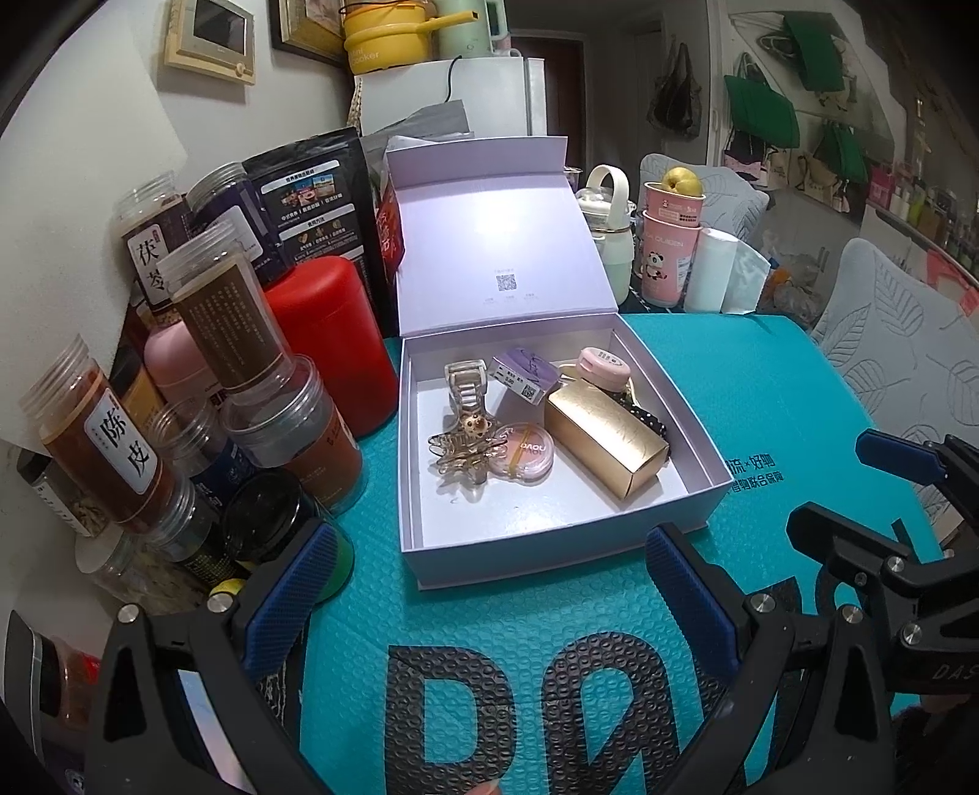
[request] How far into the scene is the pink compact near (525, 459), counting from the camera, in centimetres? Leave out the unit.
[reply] 29.5
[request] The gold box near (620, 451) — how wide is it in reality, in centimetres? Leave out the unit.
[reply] 5.5
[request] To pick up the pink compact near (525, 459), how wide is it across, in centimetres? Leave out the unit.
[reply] 4.2
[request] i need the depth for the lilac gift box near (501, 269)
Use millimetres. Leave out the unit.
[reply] 370
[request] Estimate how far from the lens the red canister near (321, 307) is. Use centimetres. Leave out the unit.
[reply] 25.5
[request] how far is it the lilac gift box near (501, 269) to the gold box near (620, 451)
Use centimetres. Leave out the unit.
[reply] 22.4
